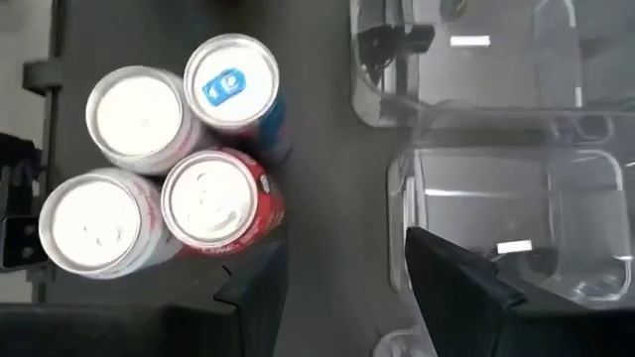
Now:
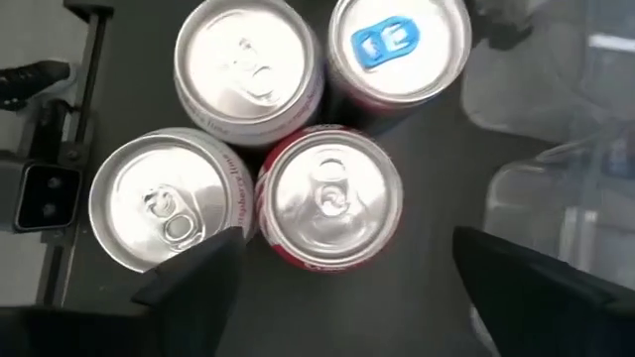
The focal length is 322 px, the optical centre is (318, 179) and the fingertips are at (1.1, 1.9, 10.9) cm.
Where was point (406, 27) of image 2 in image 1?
[234, 74]
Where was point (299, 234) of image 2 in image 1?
[193, 230]
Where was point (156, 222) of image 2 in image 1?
[90, 237]
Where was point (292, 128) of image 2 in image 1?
[181, 155]
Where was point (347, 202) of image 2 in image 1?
[220, 201]
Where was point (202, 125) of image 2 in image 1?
[116, 163]
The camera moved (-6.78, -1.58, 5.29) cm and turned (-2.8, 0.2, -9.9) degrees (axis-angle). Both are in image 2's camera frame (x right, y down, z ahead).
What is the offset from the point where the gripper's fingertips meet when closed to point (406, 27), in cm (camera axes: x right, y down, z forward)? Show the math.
In image 1: (234, 74)
Lens distortion: small
With the camera's turn undone = (234, 74) rotated by (2.8, -0.2, 9.9) degrees = (252, 43)
Parallax in x = 252 - 406 = -154 px
Pixels from centre = 252 - 318 = -66 px
Depth = (focal length × move right - pixels from centre × move ahead) / parallax = (322 × (-6.78) - (-66) × 5.29) / (-154) = (-2183.16 - (-349.14)) / (-154) = -1834.02 / (-154) = 11.9 cm
Right of the camera = (x - centre x) × depth / focal length = (406 - 318) × 11.9 / 322 = 3.3 cm
Down from the camera = (y - centre y) × depth / focal length = (27 - 179) × 11.9 / 322 = -5.6 cm
Offset = (right, down, depth) - fingertips = (3.3, -5.6, 11.9) - (1.1, 1.9, 10.9) = (2.2, -7.5, 1.0) cm
Is that point where the fingertips would close? no
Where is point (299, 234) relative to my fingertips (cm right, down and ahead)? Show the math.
In image 1: (193, 230)
Lens distortion: small
With the camera's turn undone = (193, 230) rotated by (2.8, -0.2, 9.9) degrees = (187, 192)
Parallax in x = 187 - 299 = -112 px
Pixels from centre = 187 - 318 = -131 px
Depth = (focal length × move right - pixels from centre × move ahead) / parallax = (322 × (-6.78) - (-131) × 5.29) / (-112) = (-2183.16 - (-692.99)) / (-112) = -1490.17 / (-112) = 13.3 cm
Right of the camera = (x - centre x) × depth / focal length = (299 - 318) × 13.3 / 322 = -0.8 cm
Down from the camera = (y - centre y) × depth / focal length = (234 - 179) × 13.3 / 322 = 2.3 cm
Offset = (right, down, depth) - fingertips = (-0.8, 2.3, 13.3) - (1.1, 1.9, 10.9) = (-1.9, 0.4, 2.4) cm
Is that point where the fingertips would close? no
